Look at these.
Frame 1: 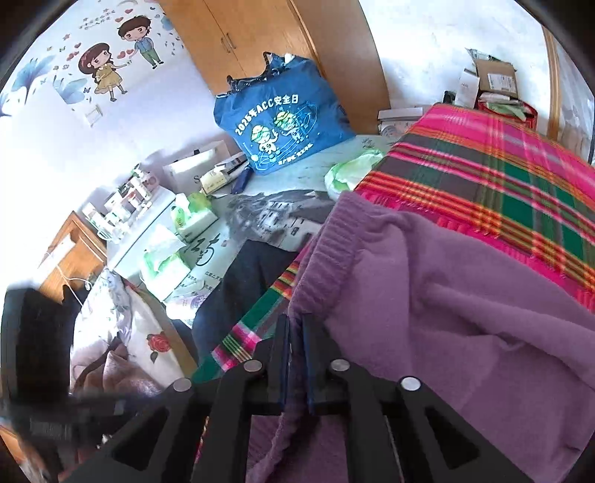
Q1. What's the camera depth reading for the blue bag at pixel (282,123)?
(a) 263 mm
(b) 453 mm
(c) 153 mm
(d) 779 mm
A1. (b)

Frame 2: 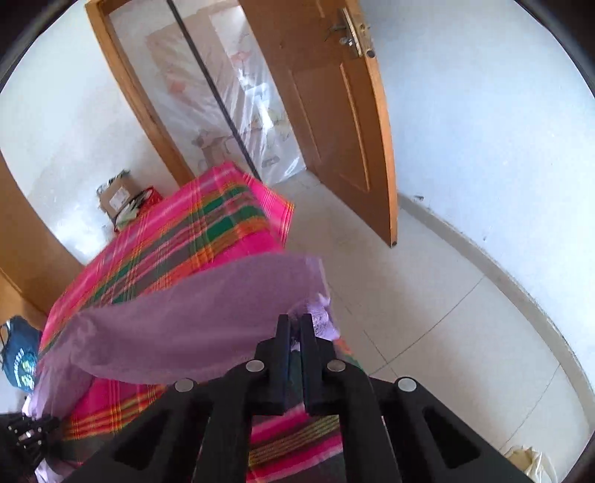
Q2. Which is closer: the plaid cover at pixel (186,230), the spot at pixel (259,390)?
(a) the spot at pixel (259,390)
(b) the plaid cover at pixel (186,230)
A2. (a)

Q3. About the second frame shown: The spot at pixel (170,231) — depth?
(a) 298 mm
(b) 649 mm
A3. (a)

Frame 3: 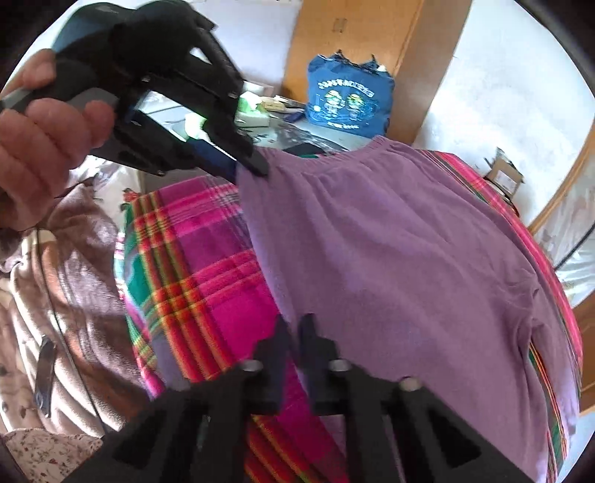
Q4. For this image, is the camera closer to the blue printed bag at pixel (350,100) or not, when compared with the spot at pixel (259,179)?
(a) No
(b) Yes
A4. (a)

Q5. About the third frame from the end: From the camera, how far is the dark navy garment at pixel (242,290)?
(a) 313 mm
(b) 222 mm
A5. (a)

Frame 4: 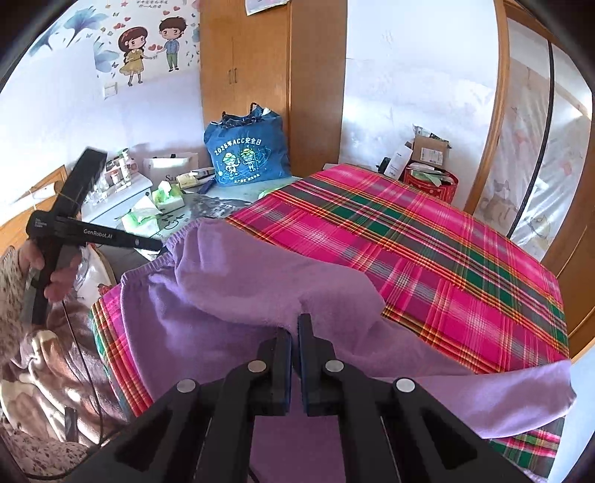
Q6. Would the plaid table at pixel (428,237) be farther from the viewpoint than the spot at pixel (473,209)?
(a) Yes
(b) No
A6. (b)

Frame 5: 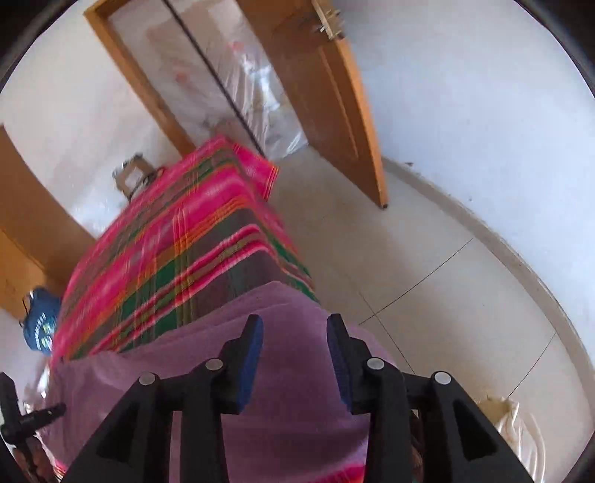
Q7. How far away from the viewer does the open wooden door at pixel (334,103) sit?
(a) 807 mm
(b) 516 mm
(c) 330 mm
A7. (a)

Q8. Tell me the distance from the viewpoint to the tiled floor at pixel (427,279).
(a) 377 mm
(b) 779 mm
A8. (b)

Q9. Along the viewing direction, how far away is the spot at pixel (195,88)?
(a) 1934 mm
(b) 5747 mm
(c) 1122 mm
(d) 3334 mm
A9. (c)

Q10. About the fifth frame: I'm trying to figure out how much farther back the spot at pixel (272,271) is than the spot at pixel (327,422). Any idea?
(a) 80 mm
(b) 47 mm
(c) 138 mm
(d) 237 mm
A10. (a)

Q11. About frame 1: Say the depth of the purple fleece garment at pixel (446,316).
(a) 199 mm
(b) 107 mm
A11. (b)

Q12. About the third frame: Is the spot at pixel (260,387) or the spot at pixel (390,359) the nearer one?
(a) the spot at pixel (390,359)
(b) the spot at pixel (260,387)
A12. (b)

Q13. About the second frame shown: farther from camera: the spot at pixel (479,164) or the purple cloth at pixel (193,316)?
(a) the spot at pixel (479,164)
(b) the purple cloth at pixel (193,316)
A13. (a)

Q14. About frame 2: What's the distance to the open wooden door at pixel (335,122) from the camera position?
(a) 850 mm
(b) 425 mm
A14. (a)

